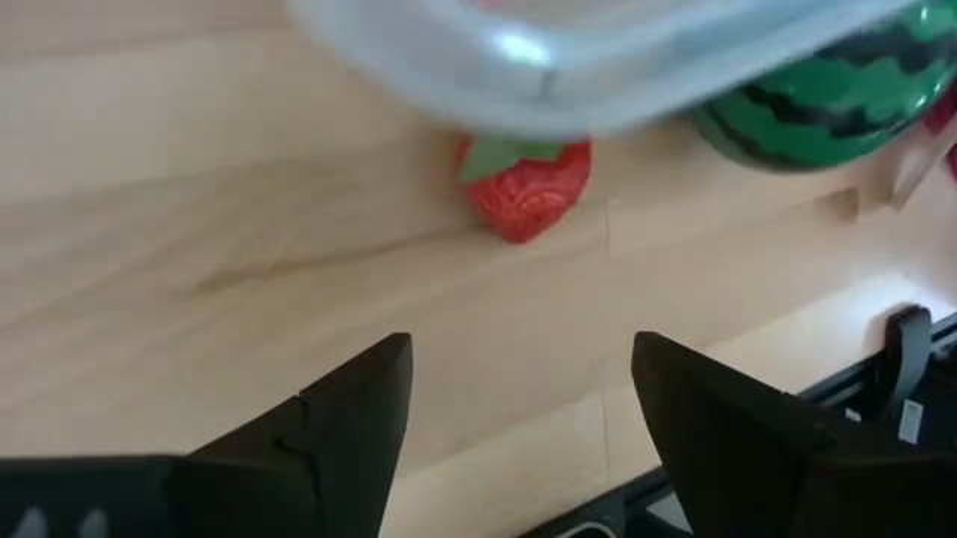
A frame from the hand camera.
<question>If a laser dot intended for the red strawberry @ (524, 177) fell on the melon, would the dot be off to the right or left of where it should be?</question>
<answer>right</answer>
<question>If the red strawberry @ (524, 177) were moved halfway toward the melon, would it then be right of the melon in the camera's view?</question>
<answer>no</answer>
